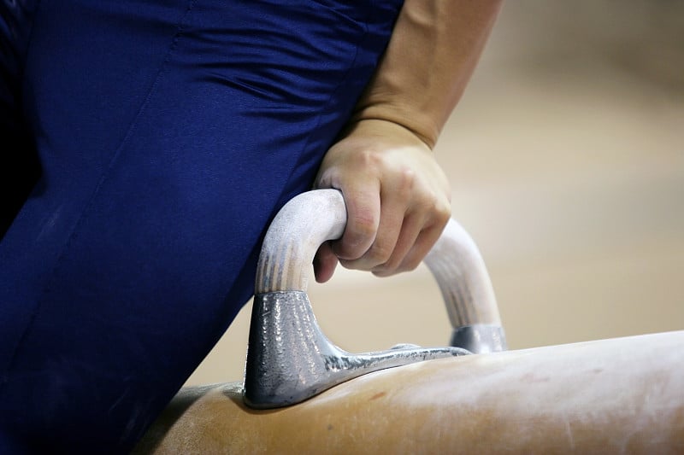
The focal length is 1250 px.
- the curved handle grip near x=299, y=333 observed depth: 4 feet
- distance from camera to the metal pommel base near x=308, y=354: 4 feet
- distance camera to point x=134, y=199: 4 feet
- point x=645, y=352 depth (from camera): 4 feet
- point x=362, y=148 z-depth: 5 feet
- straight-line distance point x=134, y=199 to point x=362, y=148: 1 foot
